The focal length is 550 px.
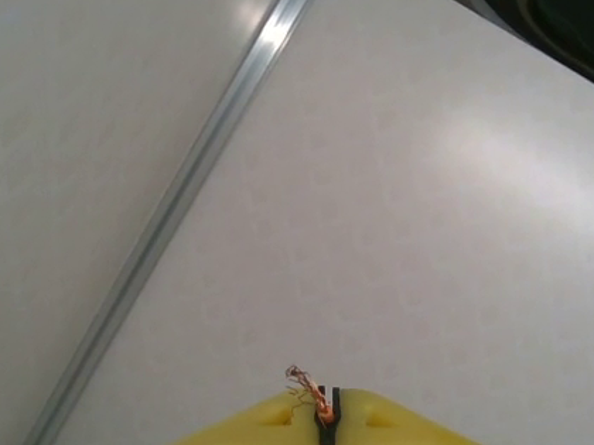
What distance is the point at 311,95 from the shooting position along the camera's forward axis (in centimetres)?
74.8

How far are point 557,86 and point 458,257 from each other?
0.248 meters

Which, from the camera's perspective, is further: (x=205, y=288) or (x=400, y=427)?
(x=205, y=288)

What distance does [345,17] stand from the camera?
732 mm

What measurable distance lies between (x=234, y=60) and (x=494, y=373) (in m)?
0.535

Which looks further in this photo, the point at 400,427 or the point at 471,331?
the point at 471,331

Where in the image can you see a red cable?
(320, 394)

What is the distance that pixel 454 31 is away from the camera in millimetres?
705

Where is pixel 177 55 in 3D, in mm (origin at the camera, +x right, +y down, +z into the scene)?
(-112, -157, 536)

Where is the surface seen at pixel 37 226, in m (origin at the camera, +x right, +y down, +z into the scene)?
(-0.221, 0.004, 0.480)

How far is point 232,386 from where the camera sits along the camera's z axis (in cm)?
79.9

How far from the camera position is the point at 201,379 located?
80.8 cm

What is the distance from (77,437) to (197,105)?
55.7 cm

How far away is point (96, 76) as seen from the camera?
42.6cm

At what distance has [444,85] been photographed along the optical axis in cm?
71.2

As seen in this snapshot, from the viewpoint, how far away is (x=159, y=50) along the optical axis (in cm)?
49.5

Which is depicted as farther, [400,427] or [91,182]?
[91,182]

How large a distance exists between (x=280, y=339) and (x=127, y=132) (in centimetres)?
37.7
